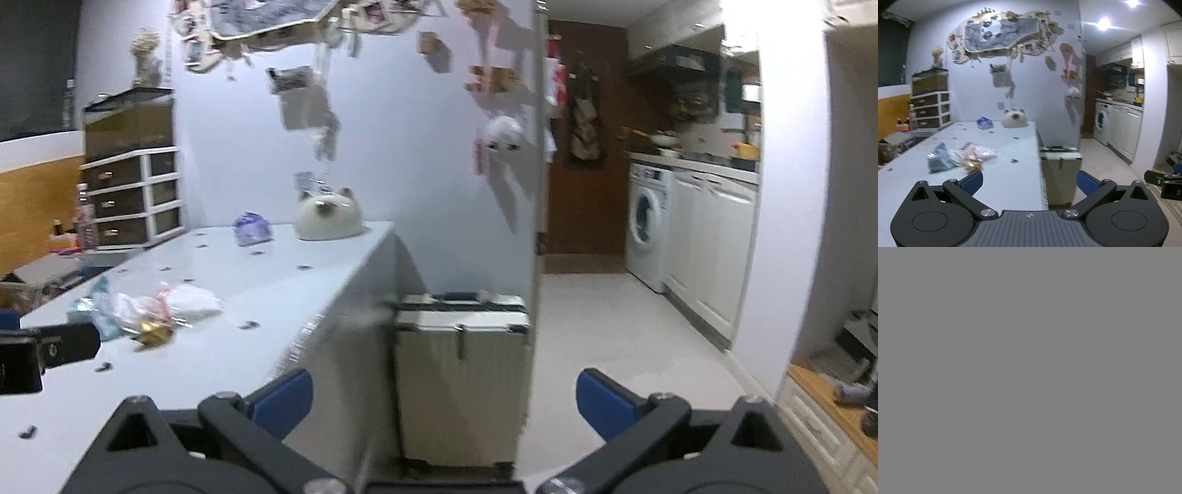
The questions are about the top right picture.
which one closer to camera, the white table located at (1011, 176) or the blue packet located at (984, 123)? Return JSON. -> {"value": "white table"}
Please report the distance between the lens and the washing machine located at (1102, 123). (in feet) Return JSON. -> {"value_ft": 8.6}
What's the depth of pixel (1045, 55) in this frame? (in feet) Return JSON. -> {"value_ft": 3.2}
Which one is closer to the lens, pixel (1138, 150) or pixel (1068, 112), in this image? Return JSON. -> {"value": "pixel (1068, 112)"}
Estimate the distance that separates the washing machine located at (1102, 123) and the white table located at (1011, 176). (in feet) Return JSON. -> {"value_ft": 8.9}
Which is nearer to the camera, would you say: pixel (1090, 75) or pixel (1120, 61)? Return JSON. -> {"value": "pixel (1120, 61)"}
